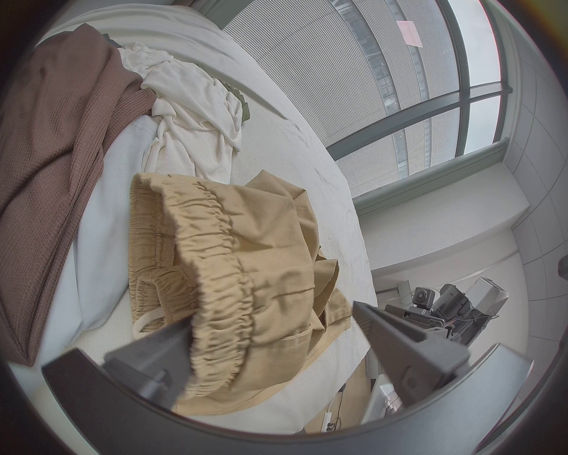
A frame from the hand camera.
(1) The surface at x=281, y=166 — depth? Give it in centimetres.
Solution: 37.3
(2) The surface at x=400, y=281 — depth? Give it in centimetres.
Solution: 190.2
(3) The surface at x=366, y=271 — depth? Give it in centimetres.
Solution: 86.2
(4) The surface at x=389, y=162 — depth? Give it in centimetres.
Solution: 139.5
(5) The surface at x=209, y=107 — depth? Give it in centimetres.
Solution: 15.2
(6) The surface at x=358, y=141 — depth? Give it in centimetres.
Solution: 121.9
